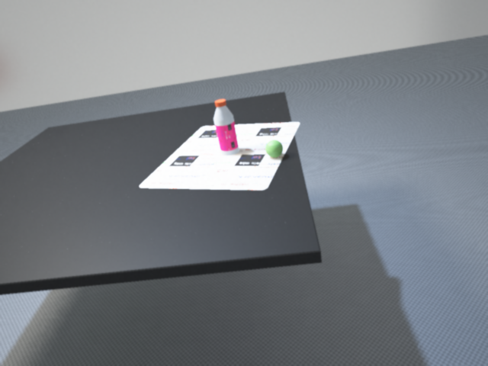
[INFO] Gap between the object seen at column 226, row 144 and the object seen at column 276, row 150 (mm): 102 mm
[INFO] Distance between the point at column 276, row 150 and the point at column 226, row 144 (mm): 159 mm
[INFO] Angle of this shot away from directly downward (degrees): 62°
